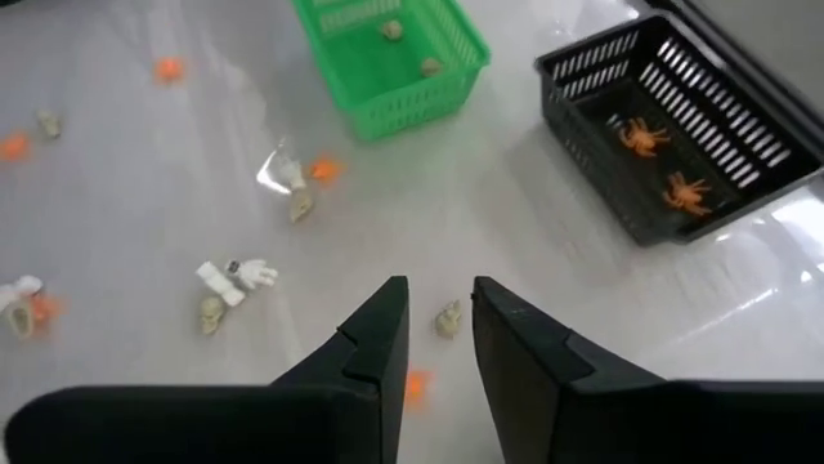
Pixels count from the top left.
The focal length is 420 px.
1. Tell me: does a rightward step of the gripper take it away from the orange spider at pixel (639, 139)? Return a boolean.
false
2. How should the gripper move sideways to get away from the little white ghost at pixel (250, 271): to the left or to the right?
right
3. Considering only the image's vertical axis, to reach the orange spider, which way does the little white ghost need to move?
up
4. Does the gripper overshoot the orange spider with its fingertips when it advances 100 millimeters in its pointing direction? Return a boolean.
false
